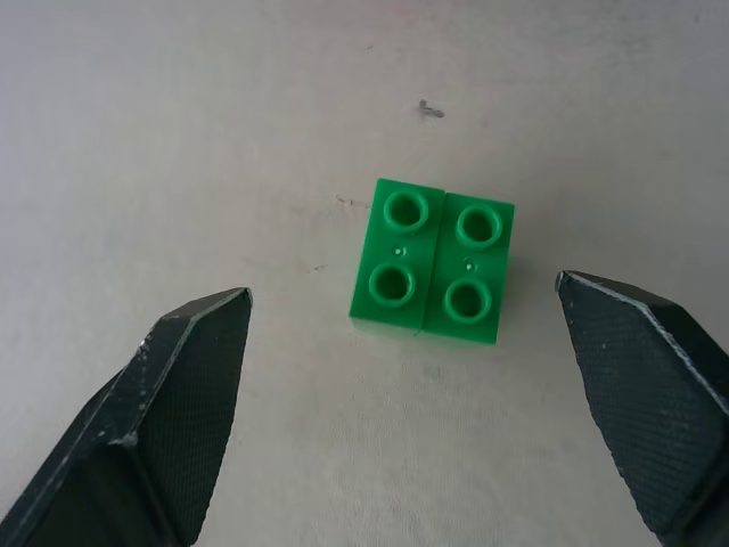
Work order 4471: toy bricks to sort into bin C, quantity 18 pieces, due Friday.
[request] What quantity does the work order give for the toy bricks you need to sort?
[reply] 18 pieces
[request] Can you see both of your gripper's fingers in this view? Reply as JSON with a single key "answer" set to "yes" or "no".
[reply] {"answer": "yes"}
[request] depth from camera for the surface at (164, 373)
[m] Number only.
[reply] 0.064
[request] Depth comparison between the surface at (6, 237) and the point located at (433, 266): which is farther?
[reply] surface at (6, 237)
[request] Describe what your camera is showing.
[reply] Two green toy bricks with round hollow studs sit side by side on a pale, slightly marked surface, with dark gripper fingers on either side.
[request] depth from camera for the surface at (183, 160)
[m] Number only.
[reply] 0.134
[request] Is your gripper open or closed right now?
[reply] Open
